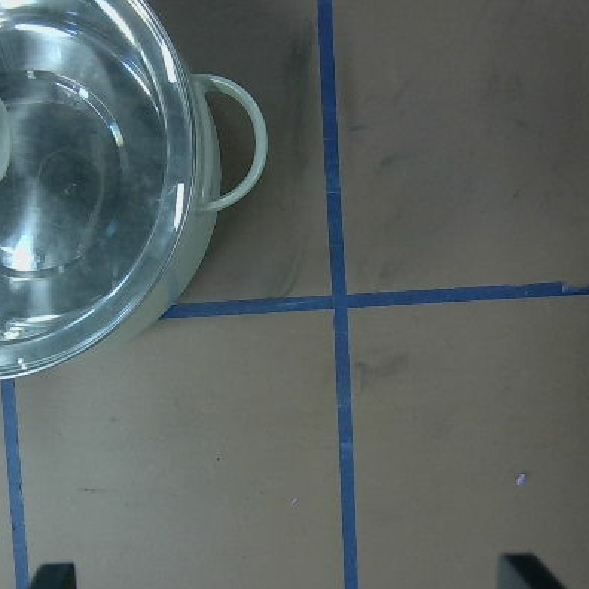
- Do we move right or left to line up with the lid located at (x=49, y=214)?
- Left
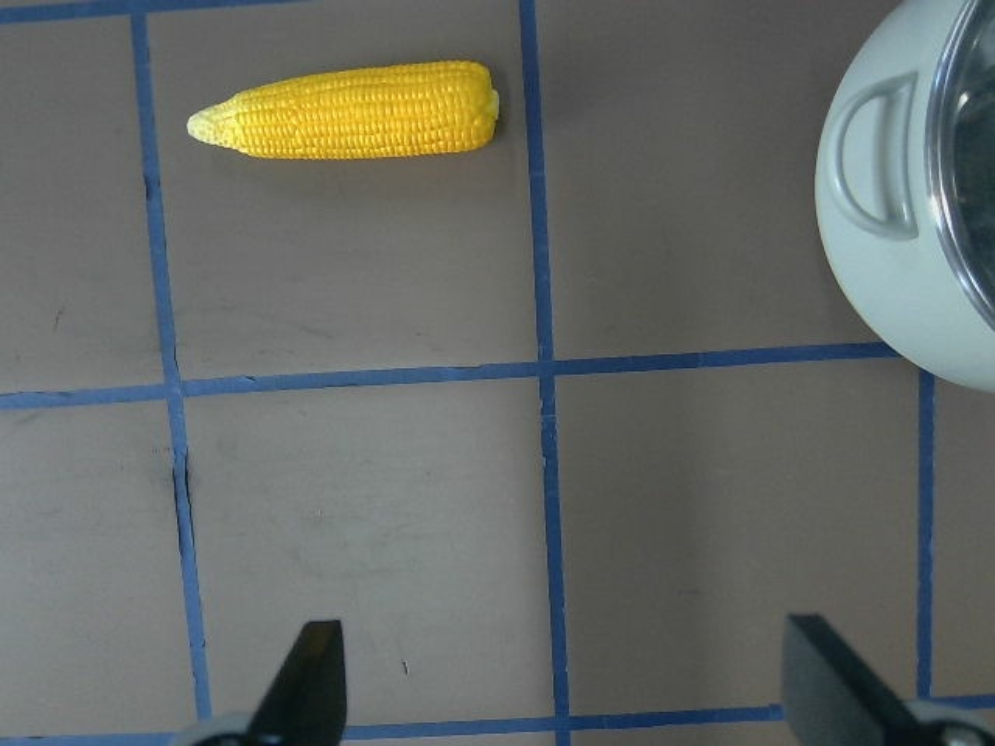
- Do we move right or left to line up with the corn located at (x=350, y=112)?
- Left
